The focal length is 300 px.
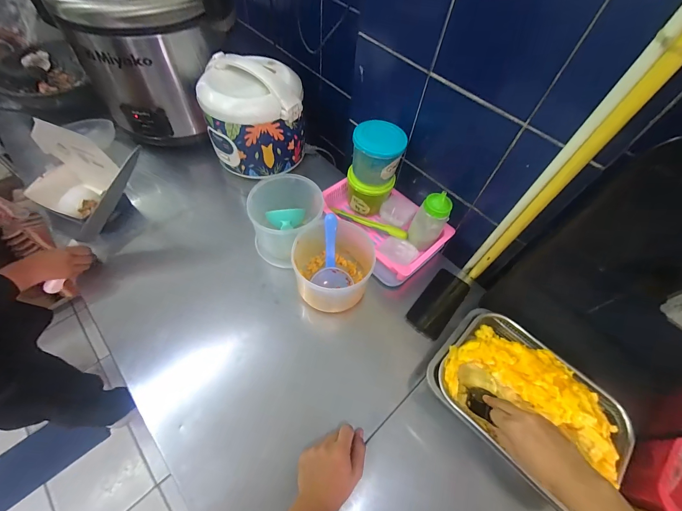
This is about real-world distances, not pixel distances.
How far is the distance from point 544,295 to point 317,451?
22.30 inches

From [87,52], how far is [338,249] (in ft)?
2.435

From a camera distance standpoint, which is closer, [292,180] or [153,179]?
[292,180]

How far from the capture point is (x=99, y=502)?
46.78 inches

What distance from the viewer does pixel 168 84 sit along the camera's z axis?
2.642 feet

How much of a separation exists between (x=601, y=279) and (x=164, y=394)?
2.859 feet

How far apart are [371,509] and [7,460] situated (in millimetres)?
1675

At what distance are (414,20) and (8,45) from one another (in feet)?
4.427

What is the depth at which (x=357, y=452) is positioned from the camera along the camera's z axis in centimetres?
49.6

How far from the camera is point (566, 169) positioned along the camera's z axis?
465 millimetres

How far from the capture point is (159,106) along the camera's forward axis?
0.827 m

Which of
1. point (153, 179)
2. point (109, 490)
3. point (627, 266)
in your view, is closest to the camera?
point (627, 266)

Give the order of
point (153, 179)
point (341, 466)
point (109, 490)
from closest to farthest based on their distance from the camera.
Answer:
point (341, 466), point (153, 179), point (109, 490)

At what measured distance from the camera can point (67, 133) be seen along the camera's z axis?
0.701 metres

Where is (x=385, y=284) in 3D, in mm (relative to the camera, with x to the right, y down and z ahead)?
(104, 67, 699)

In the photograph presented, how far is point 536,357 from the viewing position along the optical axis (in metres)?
0.531

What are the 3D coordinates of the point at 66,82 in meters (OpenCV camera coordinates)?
(-0.935, -0.591, 1.018)

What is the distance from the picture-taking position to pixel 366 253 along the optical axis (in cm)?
64.2

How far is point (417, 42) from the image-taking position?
68.0 cm

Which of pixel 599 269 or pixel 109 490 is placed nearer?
pixel 599 269

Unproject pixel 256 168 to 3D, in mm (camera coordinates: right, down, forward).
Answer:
(-226, -233, 797)

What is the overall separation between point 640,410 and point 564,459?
14.12 inches
